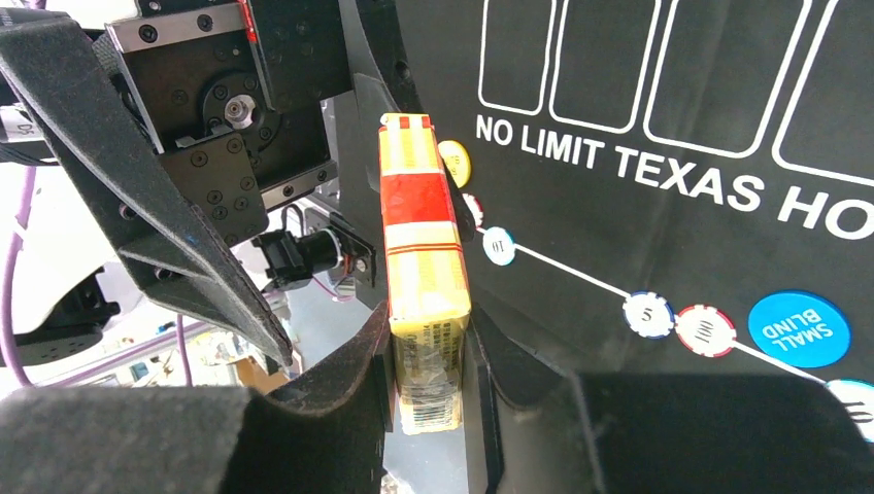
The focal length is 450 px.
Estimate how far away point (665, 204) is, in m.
0.318
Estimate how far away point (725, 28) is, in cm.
26.0
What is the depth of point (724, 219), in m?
0.292
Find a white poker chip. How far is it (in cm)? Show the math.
Pixel: (705, 328)
Edges: (688, 347), (723, 313)
Size in pixels = √((723 − 688)² + (347 − 313)²) = 49 px
Actual size ≈ 3.7 cm
Depth = focal length × actual size / size in pixels = 450 × 3.7 / 49 = 34.0 cm
